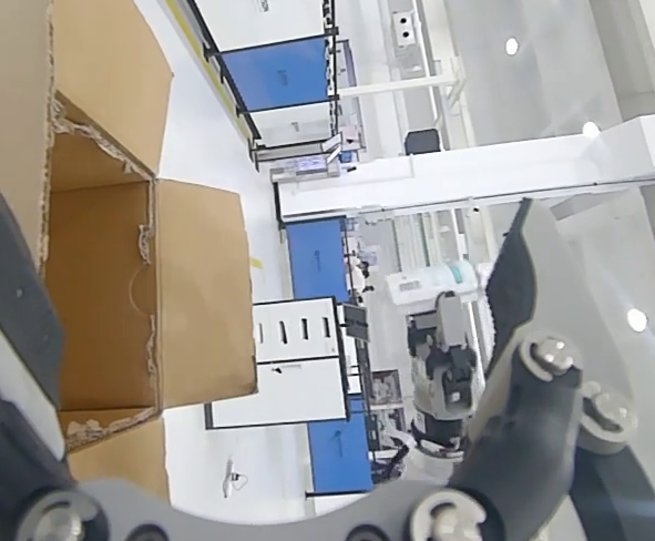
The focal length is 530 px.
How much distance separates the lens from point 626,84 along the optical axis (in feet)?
16.277

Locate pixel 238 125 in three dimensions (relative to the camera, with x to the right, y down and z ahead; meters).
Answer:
(-0.851, -1.410, 5.014)

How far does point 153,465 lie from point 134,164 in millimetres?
269

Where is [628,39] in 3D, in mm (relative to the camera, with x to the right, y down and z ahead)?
(2782, -2117, 4873)

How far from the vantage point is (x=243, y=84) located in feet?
14.713

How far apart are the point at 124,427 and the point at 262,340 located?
113.75 inches

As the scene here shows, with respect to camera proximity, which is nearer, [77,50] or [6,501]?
[6,501]

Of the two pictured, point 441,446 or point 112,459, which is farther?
point 441,446

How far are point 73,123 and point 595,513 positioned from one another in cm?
40.2

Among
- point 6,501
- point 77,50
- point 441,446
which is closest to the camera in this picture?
point 6,501

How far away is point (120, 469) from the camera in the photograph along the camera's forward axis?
0.397 metres

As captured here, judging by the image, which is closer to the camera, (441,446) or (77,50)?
(77,50)

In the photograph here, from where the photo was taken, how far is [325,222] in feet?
20.778

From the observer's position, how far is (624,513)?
0.274ft

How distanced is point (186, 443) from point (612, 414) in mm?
3069

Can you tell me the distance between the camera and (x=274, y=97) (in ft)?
15.646

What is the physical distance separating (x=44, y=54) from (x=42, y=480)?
13.9cm

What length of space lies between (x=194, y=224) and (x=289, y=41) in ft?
12.288

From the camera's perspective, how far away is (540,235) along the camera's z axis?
0.113m

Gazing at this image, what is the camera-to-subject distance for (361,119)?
636.5 cm

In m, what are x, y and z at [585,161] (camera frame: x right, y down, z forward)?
(2.384, -1.019, 5.094)

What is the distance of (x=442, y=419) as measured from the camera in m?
0.536

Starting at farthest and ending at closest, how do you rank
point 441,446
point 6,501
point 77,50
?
1. point 441,446
2. point 77,50
3. point 6,501
